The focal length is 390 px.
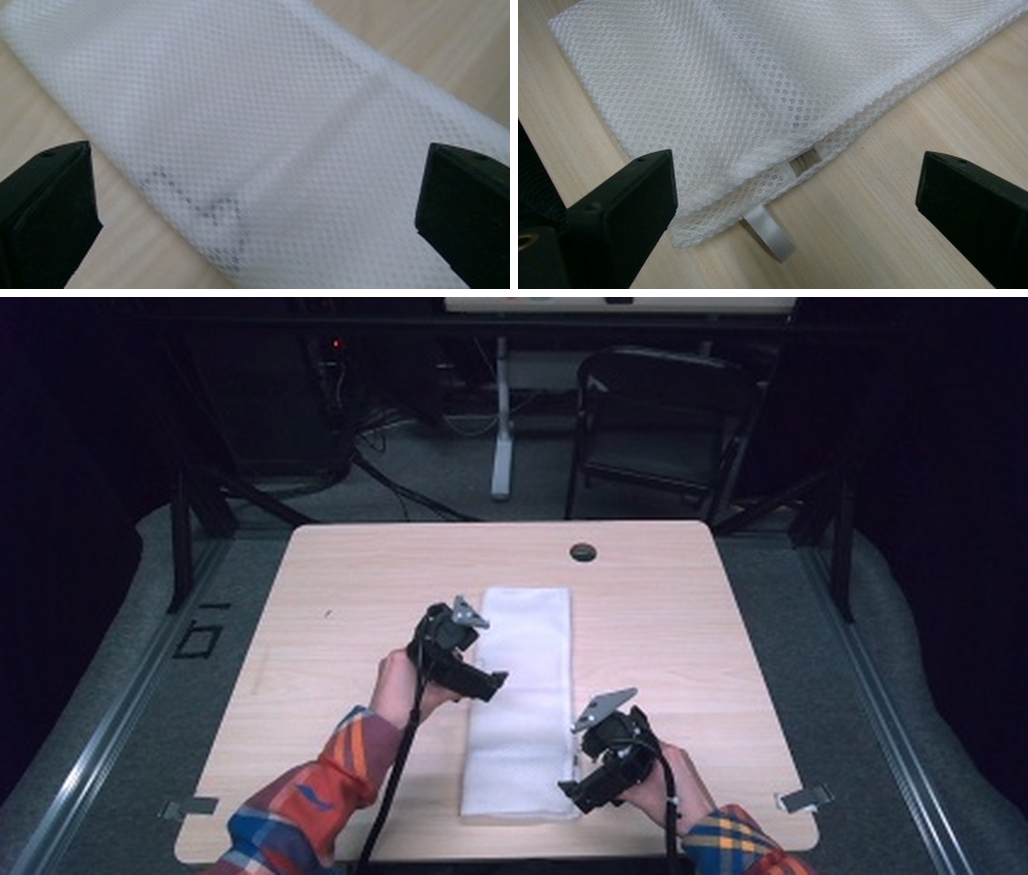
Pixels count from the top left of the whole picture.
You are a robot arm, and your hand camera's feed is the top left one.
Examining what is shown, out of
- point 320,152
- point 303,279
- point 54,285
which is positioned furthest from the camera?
point 320,152

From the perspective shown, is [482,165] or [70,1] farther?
[70,1]

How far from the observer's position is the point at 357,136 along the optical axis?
0.218 metres

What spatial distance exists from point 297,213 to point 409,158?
0.070 m

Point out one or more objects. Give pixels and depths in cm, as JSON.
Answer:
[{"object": "bag", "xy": [280, 125], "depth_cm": 21.9}]

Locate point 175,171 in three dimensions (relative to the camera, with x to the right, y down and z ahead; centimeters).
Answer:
(-4.3, 1.5, 20.5)

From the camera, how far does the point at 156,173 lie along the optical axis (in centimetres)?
20.4

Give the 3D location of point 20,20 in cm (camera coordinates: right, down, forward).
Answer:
(-14.9, -7.9, 23.7)

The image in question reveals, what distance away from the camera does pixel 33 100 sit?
22.3cm

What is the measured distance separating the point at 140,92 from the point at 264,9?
9.3cm

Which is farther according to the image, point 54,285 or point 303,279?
point 303,279

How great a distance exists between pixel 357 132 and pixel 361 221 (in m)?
0.050

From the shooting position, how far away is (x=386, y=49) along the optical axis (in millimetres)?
244

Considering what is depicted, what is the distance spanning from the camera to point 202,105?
22.3 cm

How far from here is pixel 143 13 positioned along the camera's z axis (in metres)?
0.247

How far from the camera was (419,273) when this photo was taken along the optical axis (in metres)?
0.189

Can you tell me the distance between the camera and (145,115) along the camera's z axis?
0.720ft

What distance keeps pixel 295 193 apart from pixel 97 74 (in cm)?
13.8
